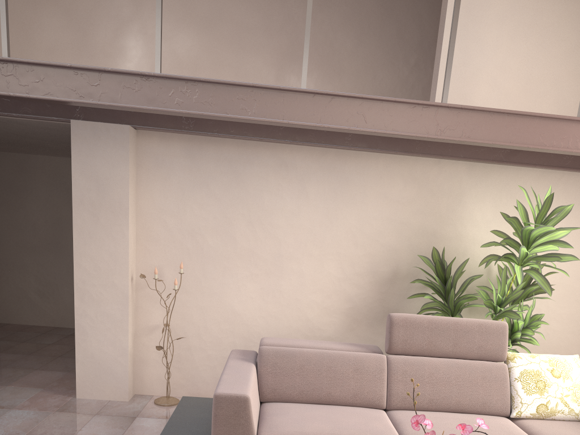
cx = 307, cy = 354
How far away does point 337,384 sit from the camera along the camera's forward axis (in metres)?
3.13

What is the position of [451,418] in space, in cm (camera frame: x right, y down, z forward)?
(85, 38, 305)

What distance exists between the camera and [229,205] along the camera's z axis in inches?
154

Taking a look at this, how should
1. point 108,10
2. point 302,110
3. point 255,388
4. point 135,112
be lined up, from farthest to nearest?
point 108,10 → point 135,112 → point 302,110 → point 255,388

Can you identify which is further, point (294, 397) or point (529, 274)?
point (529, 274)

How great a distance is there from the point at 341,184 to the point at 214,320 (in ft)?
4.71

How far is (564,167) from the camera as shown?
3.92 metres

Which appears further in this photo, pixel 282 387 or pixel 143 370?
pixel 143 370

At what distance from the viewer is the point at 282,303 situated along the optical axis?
4096 mm

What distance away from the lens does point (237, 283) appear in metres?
4.04

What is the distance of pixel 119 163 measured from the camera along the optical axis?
3622 millimetres

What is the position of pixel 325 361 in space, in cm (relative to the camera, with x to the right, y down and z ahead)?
(11, 4, 316)

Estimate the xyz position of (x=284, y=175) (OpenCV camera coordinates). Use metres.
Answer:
(-0.17, -1.35, 3.87)

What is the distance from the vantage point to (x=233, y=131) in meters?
3.77

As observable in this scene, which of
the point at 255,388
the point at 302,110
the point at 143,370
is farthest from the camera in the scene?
the point at 143,370

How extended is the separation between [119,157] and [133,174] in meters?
0.17

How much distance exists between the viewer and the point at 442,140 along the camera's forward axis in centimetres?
320

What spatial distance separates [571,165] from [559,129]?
0.86m

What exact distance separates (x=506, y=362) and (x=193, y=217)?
2487 millimetres

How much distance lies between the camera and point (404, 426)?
9.49 feet

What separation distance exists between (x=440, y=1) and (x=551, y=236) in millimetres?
3342

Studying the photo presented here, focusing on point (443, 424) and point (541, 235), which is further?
point (541, 235)

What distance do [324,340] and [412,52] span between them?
3404mm
